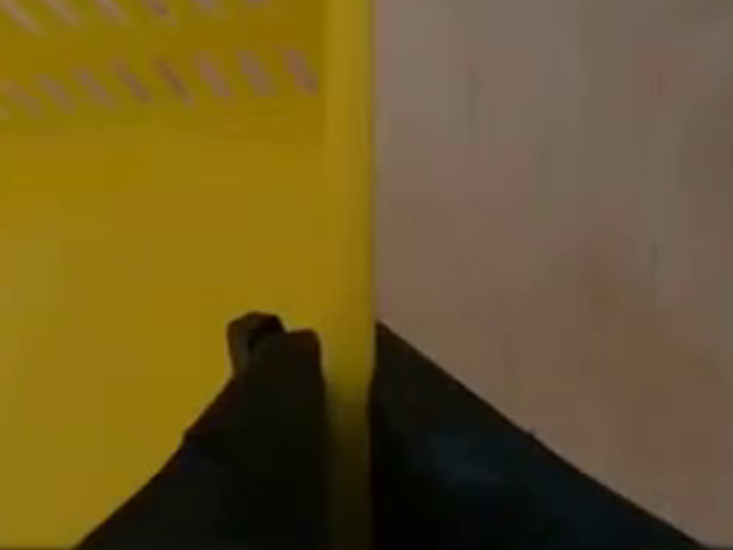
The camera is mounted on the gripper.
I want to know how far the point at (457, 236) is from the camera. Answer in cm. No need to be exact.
24 cm

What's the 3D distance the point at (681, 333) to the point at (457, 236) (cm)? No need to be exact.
6 cm

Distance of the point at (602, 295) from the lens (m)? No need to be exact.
0.23 m

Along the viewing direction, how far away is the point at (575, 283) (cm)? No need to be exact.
23 cm

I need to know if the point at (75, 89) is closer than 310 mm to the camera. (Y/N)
Y

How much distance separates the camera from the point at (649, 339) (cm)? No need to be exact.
23 cm

